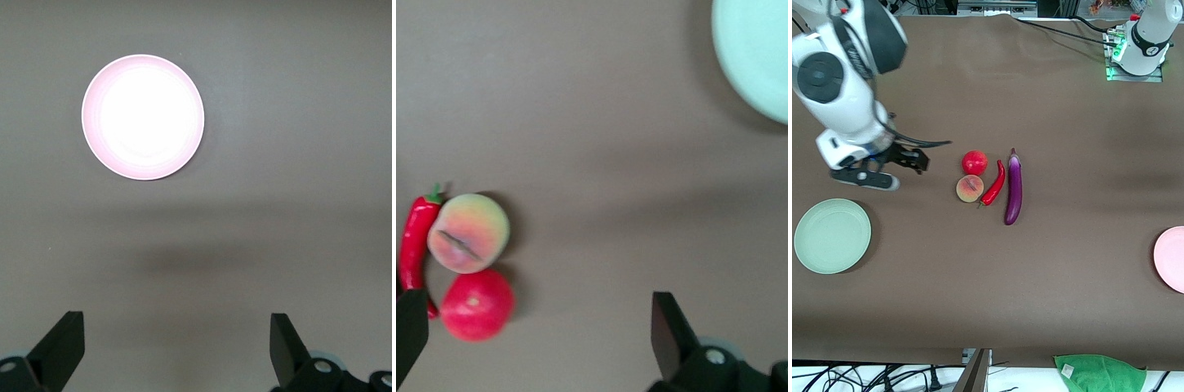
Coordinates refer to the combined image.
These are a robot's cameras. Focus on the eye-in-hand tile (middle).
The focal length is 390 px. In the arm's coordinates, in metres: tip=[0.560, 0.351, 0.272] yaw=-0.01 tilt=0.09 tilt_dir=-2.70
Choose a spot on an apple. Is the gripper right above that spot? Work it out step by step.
Apple: pixel (477, 305)
Where the gripper would land: (574, 175)
Error right in the image ≈ -0.099 m
Error up in the image ≈ -0.123 m
Image right, in the arm's axes = (cos(yaw), sin(yaw)) = (cos(-0.01), sin(-0.01)) = (1.000, -0.010)
Image up, in the arm's axes = (-sin(yaw), cos(yaw)) = (0.010, 1.000)
Move = error right × image right + error up × image up = -0.099 × (1.000, -0.010) + (-0.123) × (0.010, 1.000) = (-0.100, -0.122) m
Target = tip + move = (0.560, 0.351) + (-0.100, -0.122) = (0.460, 0.229) m
Distance to move = √((-0.100)² + (-0.122)²) = 0.158 m
Lined up (within 0.02 m)? 0.158 ≥ 0.02, so no
